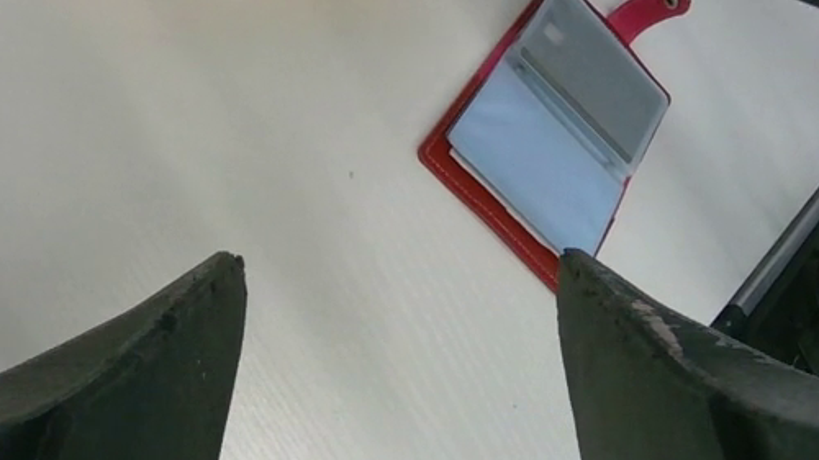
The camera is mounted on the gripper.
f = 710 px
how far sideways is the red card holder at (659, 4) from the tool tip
right 14.5cm
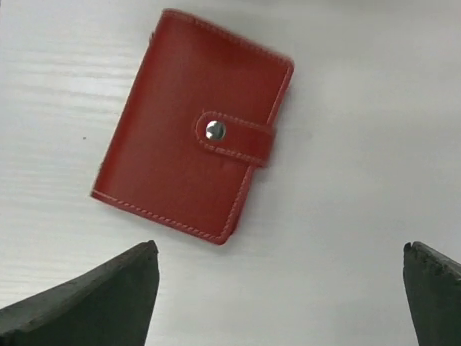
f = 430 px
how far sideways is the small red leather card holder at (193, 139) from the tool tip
left 4.3cm
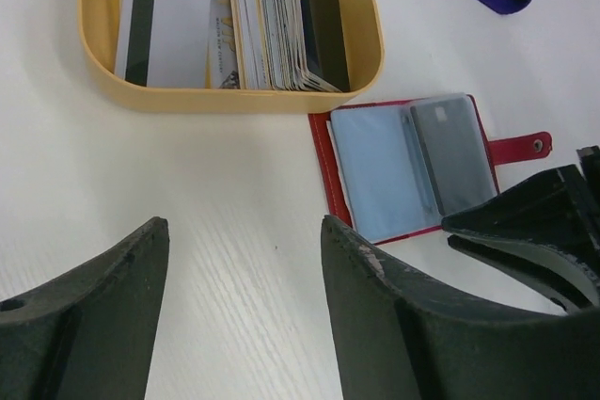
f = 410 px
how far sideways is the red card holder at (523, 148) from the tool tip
right 22.9cm
